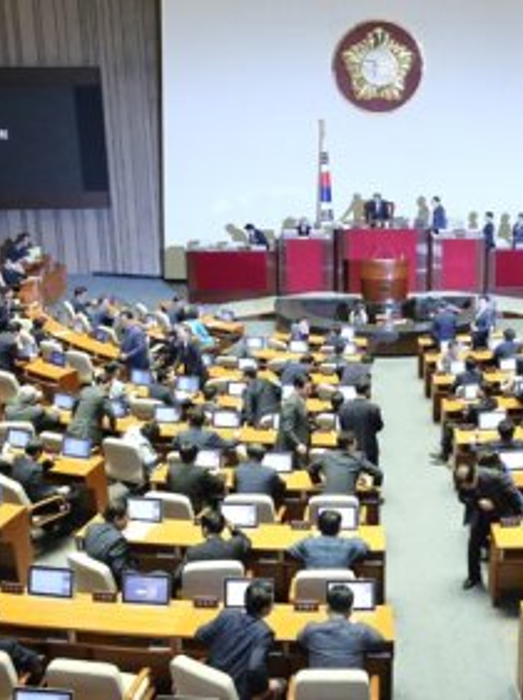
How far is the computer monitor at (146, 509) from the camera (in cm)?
793.0
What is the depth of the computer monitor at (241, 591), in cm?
634.8
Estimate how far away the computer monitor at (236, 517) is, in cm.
779.7
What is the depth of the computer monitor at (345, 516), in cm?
772.7
